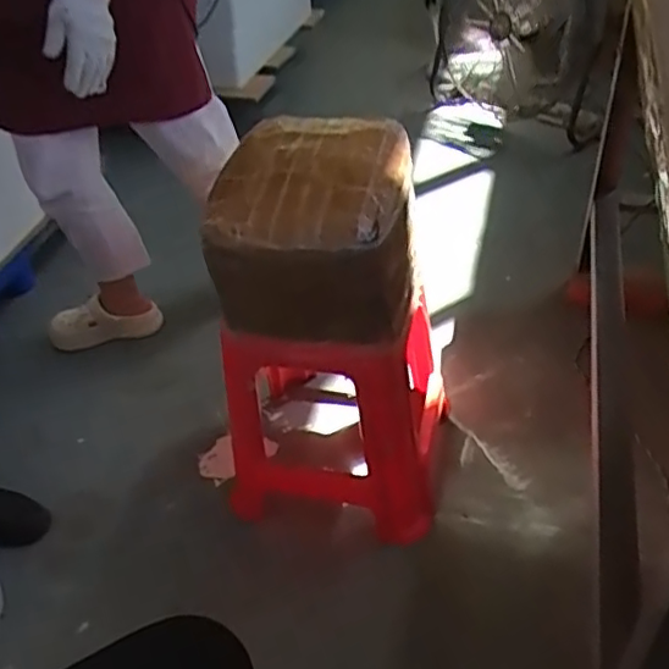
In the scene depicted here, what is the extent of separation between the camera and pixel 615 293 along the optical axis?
1393 millimetres

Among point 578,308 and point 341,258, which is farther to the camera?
point 578,308

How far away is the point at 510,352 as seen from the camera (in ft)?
5.086

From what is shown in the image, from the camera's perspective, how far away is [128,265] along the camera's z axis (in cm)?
158.4

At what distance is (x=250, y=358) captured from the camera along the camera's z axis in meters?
1.030

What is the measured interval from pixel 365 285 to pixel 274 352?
18.7 cm

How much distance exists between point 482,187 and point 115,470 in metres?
1.296

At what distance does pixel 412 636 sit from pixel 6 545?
2.458 ft

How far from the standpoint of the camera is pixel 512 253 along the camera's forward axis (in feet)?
5.891

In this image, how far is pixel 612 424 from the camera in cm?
107.9

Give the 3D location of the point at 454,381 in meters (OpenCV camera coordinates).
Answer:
(0.254, 0.099, 1.494)

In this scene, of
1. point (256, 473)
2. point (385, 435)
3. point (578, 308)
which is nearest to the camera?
point (385, 435)

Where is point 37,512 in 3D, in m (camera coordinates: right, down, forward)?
(-0.552, 0.330, 1.312)

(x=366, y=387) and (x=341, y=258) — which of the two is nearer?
(x=341, y=258)

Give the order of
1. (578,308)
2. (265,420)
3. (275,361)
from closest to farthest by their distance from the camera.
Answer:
(275,361) → (265,420) → (578,308)

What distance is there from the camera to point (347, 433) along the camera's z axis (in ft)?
4.554

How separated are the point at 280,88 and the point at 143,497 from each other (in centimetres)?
165.1

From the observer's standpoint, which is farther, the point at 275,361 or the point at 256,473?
the point at 256,473

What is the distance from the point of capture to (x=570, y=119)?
2.190 meters

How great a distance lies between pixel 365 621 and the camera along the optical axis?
1.250 m

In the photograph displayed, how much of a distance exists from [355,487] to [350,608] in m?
0.217

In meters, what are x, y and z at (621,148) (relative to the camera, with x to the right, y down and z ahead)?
(0.617, -0.400, 1.517)

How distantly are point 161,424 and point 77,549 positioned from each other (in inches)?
11.46
